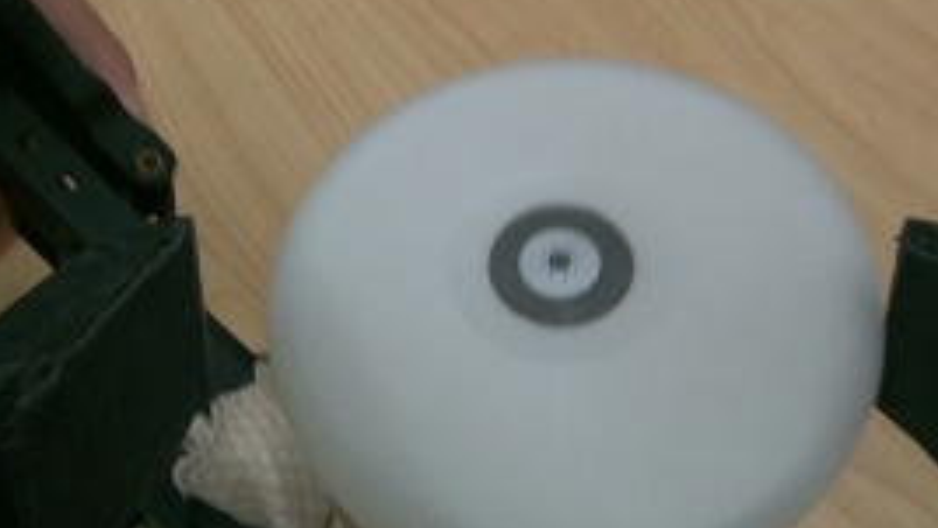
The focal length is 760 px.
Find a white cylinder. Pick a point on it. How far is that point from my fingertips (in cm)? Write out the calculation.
Where the fingertips would meet: pixel (534, 243), depth ~ 11.2 cm
White cylinder: pixel (575, 316), depth ~ 9.6 cm
Forward = object depth - fingertip depth = 9.6 - 11.2 = -1.6 cm
Right of the fingertips ~ 0.4 cm
Down from the fingertips ~ 0.8 cm
Total distance = sqrt(forward**2 + right**2 + down**2) = sqrt((-1.6)**2 + 0.4**2 + 0.8**2) = 1.8 cm
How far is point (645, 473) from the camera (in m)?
0.08
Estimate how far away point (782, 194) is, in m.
0.10
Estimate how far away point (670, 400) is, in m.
0.09
